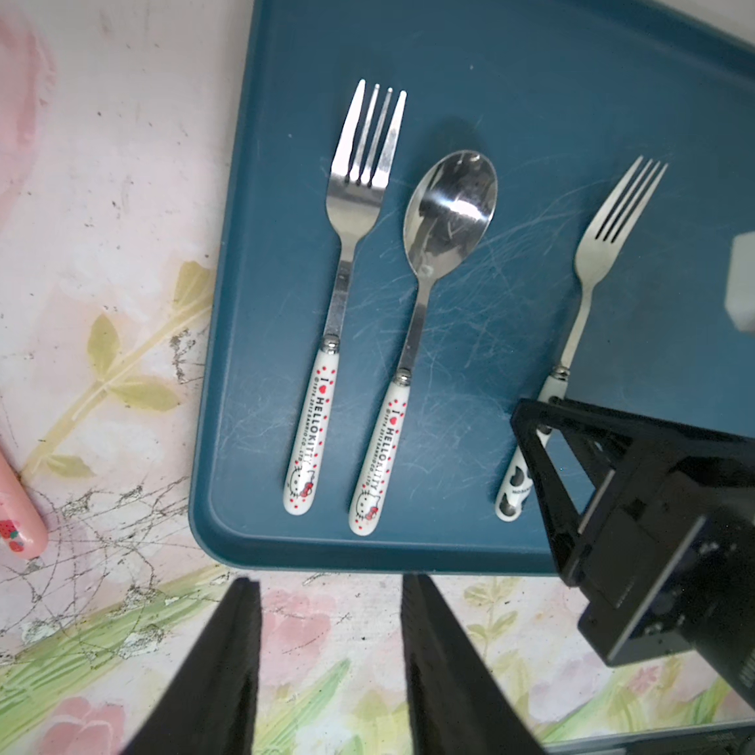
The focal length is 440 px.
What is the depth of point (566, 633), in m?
0.319
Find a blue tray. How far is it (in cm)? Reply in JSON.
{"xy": [547, 69], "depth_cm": 18.2}
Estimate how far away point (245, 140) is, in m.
0.169
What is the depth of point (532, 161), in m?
0.193
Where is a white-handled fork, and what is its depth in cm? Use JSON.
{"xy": [608, 231], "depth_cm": 20.7}
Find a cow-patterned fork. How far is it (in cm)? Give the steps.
Position in the image: (359, 178)
Edge pixels: (283, 499), (380, 89)
Apparent size = sqrt((380 - 283)**2 + (499 - 89)**2) = 421 px
Physical size ~ 17.5 cm
Depth = focal length * physical size / apparent size = 440 * 17.5 / 421 = 18.3 cm
